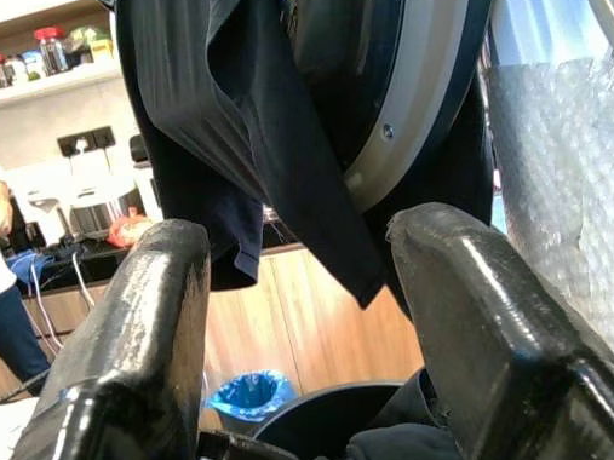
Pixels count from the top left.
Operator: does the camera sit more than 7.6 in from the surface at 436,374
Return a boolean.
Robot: false
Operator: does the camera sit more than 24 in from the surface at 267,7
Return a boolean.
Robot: false
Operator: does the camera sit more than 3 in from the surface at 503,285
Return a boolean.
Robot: false
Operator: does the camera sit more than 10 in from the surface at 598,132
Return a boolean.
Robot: false
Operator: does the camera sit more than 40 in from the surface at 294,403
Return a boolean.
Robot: false
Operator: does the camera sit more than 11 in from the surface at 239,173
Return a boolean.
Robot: true
